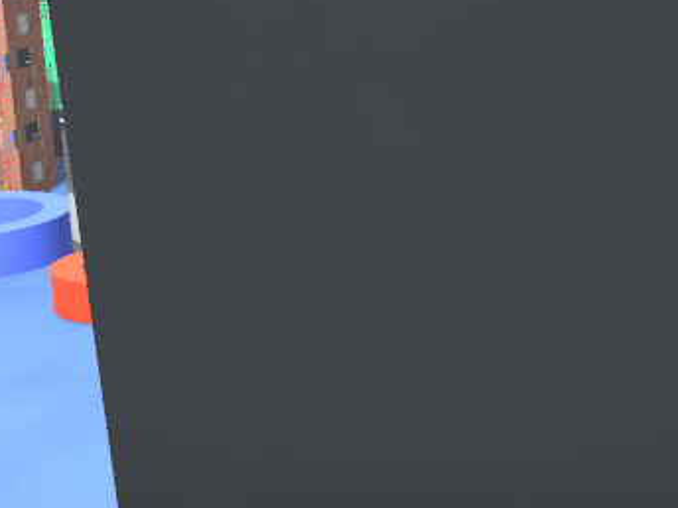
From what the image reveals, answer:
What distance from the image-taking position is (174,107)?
0.776 ft

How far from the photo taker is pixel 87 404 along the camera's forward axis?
0.410m

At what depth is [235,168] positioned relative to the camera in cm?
24.3

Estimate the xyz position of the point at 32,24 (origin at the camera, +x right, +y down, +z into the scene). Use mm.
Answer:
(-208, -157, 744)

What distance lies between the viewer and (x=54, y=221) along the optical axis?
0.592 m

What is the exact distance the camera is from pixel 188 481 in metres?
0.277

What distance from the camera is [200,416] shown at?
269 mm

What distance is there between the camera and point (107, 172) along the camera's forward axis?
0.242 m

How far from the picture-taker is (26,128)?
2.408 ft

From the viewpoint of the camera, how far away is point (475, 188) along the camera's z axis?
246mm
